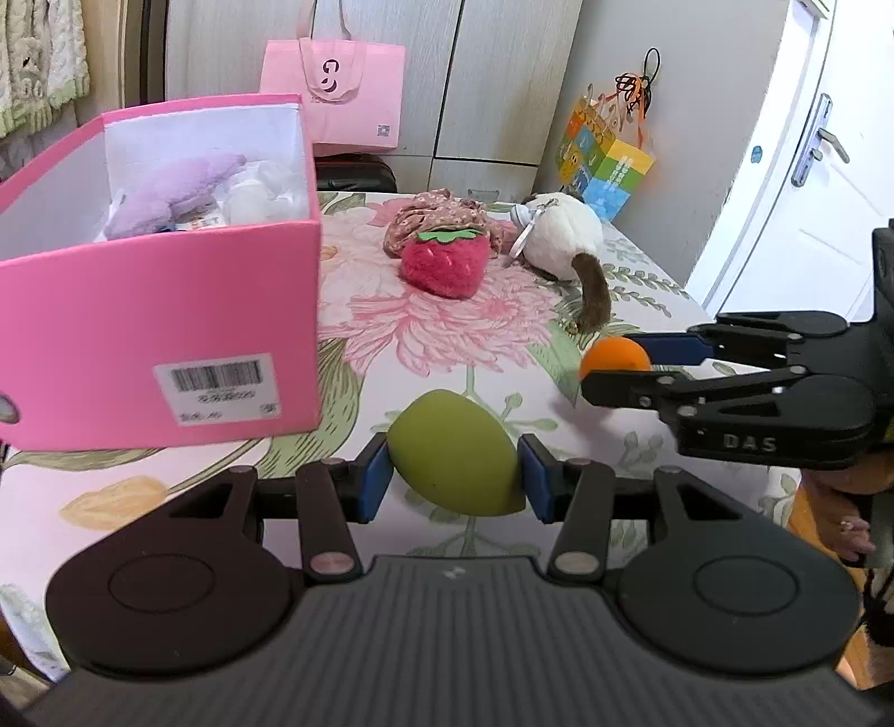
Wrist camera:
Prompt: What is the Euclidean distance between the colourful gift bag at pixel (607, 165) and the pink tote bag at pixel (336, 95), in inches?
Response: 22.7in

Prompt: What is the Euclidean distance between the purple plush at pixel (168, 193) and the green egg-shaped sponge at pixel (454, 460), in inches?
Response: 11.1in

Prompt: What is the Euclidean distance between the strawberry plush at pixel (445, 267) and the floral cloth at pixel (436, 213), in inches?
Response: 2.2in

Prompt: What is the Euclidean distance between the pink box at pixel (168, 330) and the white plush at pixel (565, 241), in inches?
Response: 10.8in

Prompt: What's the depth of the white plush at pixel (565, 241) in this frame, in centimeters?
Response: 30.6cm

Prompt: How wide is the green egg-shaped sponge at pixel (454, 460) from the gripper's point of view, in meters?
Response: 0.052m

